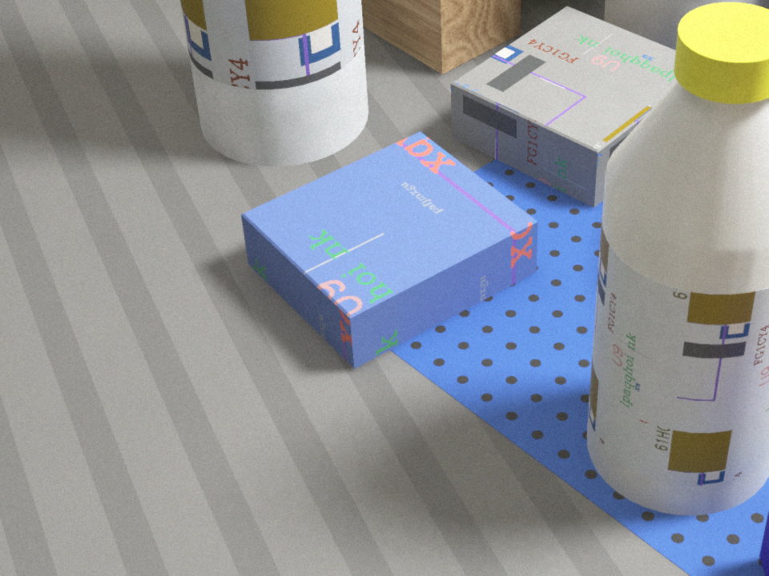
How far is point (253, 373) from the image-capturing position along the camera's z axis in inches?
20.76

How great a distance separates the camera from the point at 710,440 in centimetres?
44.4

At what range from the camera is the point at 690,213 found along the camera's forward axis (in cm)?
39.3

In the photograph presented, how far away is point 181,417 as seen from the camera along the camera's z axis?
0.512m

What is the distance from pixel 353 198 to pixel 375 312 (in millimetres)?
62

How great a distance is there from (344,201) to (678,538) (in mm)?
185

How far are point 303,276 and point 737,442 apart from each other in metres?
0.170

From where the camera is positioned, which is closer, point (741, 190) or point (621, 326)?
point (741, 190)

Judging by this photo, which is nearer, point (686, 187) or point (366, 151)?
point (686, 187)

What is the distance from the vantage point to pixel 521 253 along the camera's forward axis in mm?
548

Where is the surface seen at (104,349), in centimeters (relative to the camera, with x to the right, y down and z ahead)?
(-10.6, 2.3, 54.1)

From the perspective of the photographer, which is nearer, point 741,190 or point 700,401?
point 741,190

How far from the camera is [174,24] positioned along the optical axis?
0.712m

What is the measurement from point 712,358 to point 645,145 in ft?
0.221

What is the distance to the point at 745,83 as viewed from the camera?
14.78 inches

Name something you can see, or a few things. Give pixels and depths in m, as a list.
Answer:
- bottle (689,280): 0.402 m

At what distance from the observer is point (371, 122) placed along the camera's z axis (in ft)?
2.105

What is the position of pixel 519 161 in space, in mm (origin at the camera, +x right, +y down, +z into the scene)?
(57, -54, 605)
